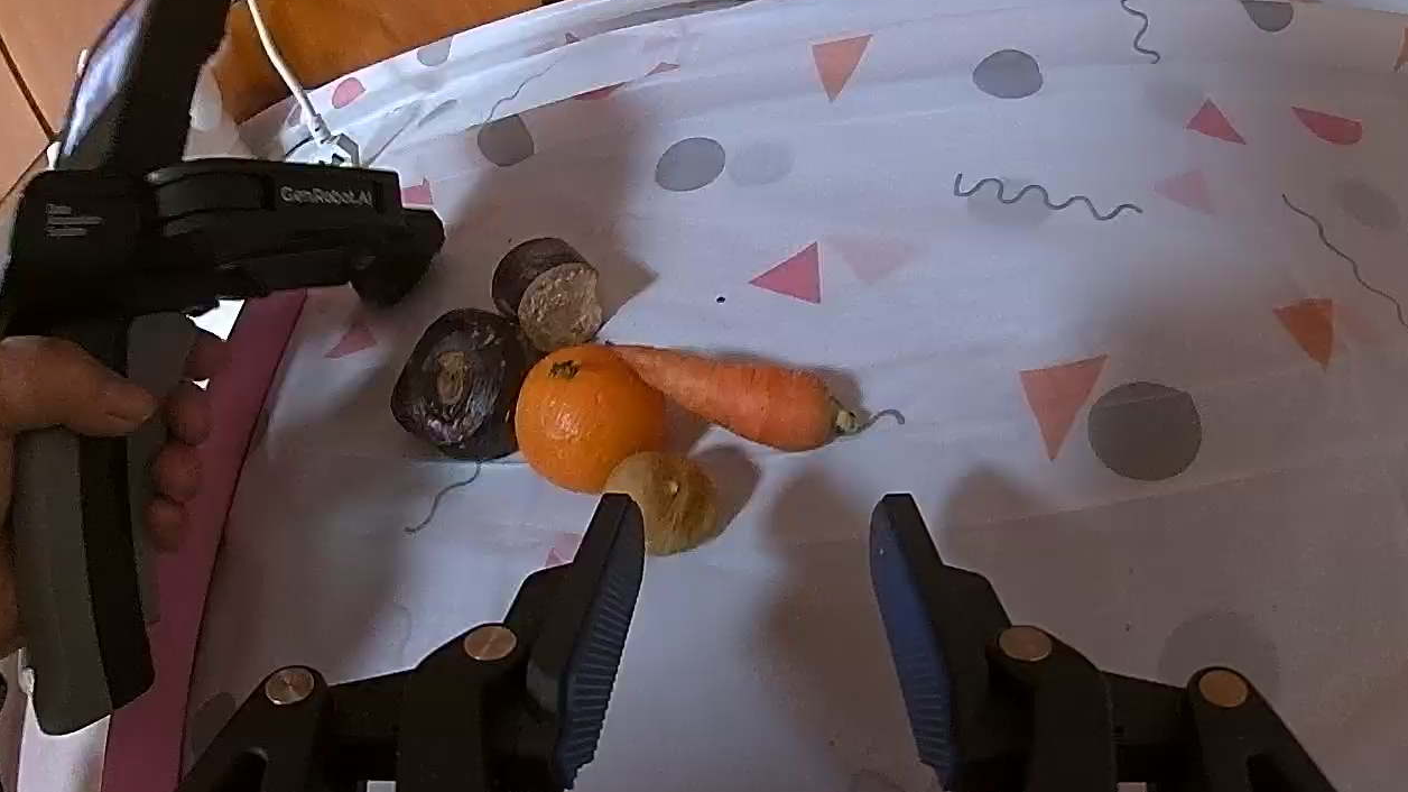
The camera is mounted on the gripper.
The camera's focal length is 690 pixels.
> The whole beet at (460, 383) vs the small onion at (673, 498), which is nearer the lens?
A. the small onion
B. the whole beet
A
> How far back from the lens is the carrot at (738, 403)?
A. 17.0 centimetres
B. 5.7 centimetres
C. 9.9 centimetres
A
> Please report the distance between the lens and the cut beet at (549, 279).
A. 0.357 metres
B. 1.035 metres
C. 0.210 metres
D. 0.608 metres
C
